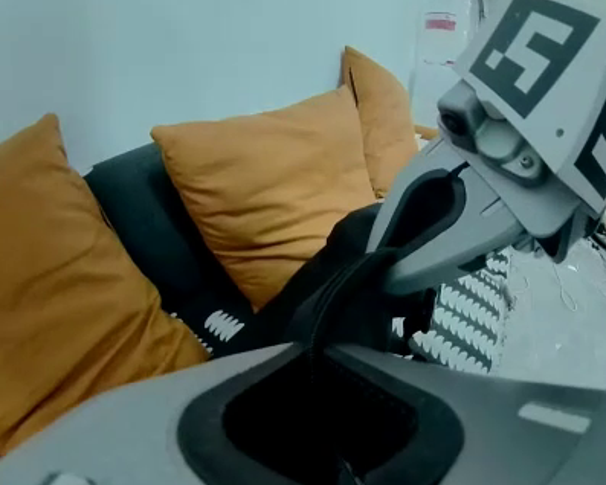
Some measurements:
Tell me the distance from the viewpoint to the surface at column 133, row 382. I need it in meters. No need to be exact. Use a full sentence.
Seen from the camera, the surface at column 133, row 382 lies at a depth of 0.23 meters.
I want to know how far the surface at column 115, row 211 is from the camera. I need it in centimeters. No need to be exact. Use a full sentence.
In camera coordinates, the surface at column 115, row 211 has a depth of 32 centimeters.
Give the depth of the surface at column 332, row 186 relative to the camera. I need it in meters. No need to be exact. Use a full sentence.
Looking through the camera, the surface at column 332, row 186 is about 0.49 meters away.
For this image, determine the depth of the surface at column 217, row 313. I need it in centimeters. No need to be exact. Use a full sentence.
Seen from the camera, the surface at column 217, row 313 lies at a depth of 44 centimeters.
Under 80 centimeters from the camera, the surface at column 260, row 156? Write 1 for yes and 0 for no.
1
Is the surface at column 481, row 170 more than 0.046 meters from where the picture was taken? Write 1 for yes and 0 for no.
1
